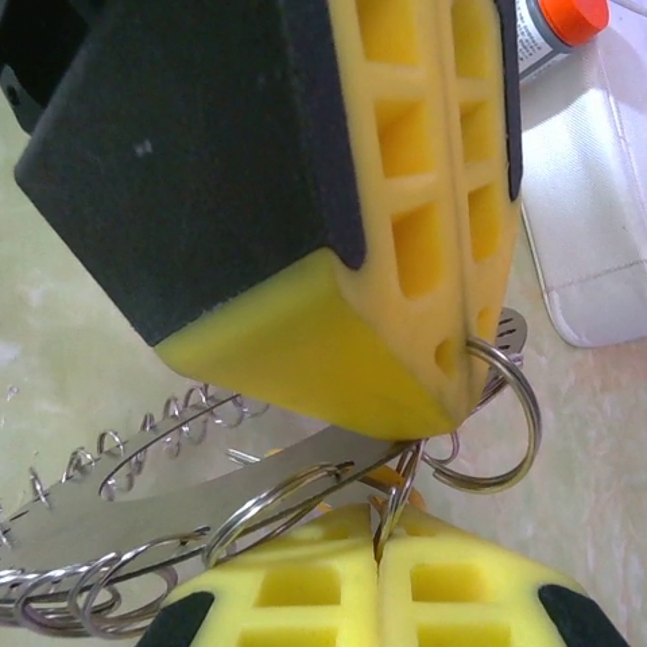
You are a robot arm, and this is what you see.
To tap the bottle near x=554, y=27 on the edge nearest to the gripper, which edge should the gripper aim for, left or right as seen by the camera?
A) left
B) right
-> A
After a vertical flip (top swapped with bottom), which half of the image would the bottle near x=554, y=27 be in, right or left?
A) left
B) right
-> B
